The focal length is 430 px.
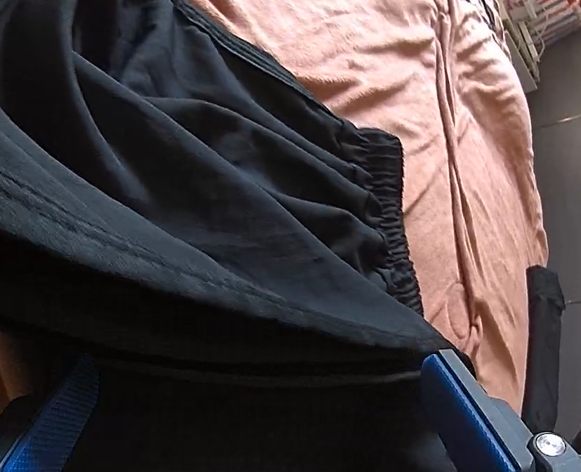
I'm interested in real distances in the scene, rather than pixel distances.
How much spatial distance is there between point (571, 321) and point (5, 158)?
5.257 ft

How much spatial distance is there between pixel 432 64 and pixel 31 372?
45.8cm

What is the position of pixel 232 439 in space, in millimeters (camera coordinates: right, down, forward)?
(-19, 69, 135)

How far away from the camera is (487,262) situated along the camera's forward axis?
17.23 inches

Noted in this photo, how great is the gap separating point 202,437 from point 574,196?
1.620 meters

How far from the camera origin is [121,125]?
11.8cm

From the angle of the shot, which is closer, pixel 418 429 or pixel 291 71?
pixel 418 429

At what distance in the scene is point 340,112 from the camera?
0.267 meters

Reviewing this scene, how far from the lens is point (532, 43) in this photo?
1.329 m

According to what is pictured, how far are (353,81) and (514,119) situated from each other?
16.69 inches

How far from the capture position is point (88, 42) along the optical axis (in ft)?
0.422

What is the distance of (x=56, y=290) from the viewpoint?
75mm

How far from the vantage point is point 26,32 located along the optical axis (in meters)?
0.098

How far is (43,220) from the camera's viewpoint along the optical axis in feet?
0.220

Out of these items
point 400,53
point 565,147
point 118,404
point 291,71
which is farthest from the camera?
point 565,147

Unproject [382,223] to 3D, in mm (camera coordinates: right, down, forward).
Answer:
(45, -6, 207)

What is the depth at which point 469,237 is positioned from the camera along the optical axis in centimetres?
40.6

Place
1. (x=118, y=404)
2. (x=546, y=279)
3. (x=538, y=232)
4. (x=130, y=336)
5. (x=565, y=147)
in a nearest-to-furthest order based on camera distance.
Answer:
1. (x=130, y=336)
2. (x=118, y=404)
3. (x=546, y=279)
4. (x=538, y=232)
5. (x=565, y=147)

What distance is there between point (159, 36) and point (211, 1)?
0.237 feet

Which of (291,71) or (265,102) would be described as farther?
(291,71)

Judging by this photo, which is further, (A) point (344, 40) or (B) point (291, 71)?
(A) point (344, 40)

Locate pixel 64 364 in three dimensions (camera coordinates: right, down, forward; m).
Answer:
(-0.054, 0.032, 0.091)

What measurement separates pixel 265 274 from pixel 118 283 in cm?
4.7
